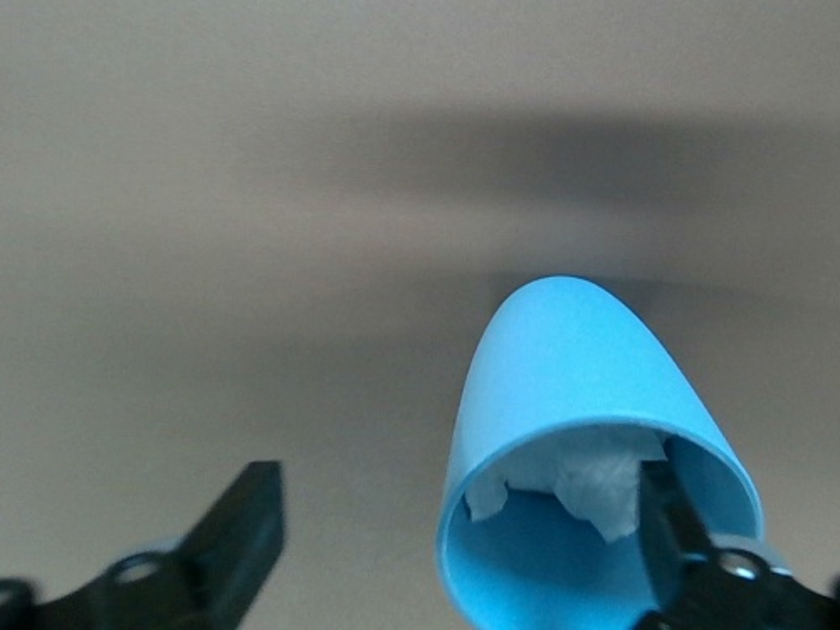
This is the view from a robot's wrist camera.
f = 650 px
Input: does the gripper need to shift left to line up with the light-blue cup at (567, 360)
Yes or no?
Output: No
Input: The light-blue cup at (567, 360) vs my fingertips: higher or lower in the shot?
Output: Higher
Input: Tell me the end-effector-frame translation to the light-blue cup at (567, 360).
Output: Right: 2.8 cm, then up: 2.6 cm, then forward: 1.6 cm
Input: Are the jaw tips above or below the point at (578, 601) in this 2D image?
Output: Above
